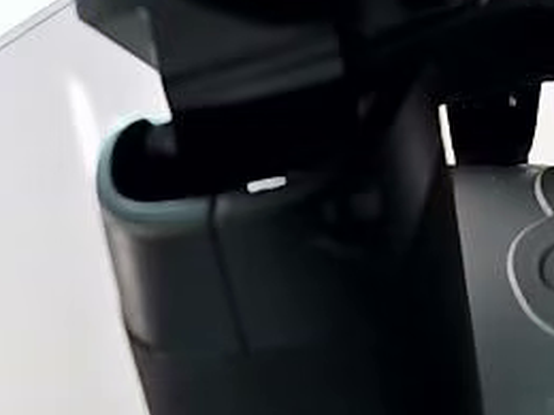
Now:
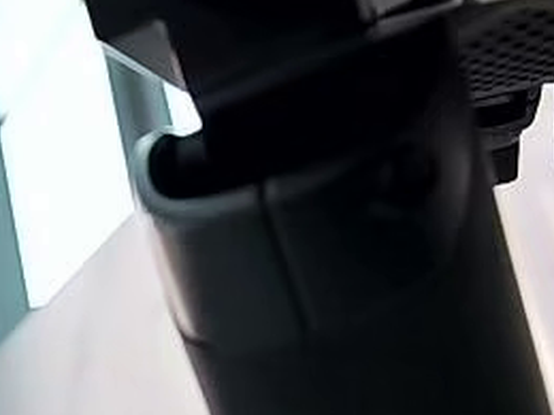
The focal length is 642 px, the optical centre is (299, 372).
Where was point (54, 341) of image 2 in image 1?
out of view
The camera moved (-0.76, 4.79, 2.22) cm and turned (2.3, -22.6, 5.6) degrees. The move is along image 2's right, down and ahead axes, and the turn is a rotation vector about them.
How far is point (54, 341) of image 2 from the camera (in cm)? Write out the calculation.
Same point in image 1: out of view, so can't triangulate
Depth by eye ≈ 96.2 cm
